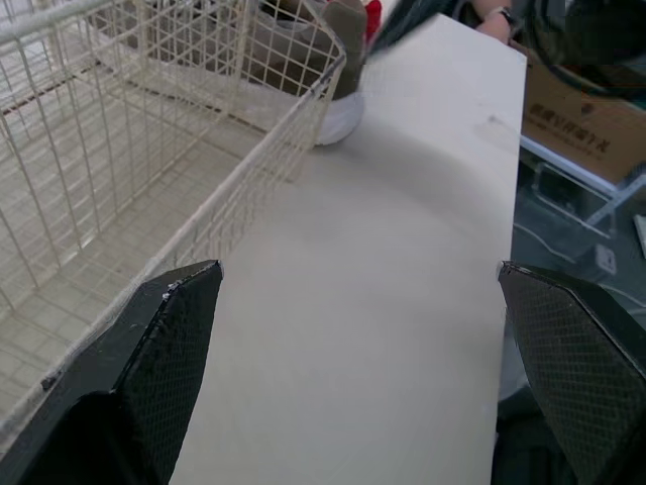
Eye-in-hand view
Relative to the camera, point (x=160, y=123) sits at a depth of 31.1 centimeters.
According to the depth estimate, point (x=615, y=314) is 6.8 centimeters from the camera.
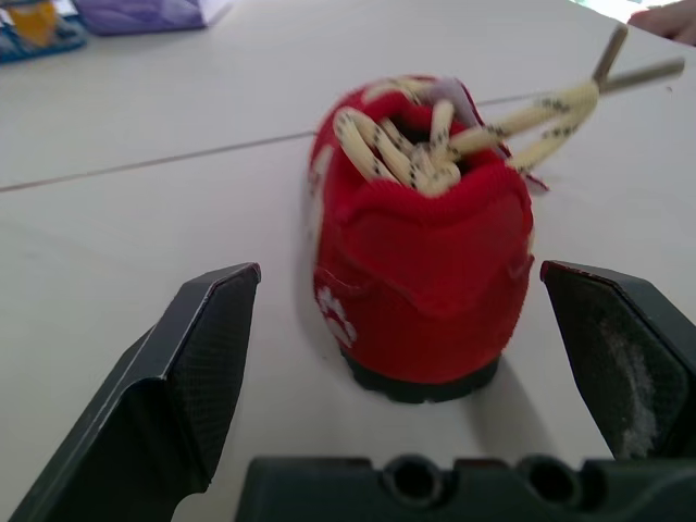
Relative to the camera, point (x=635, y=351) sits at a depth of 6.7 centimeters.
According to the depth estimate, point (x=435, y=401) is 11.6 centimeters from the camera.
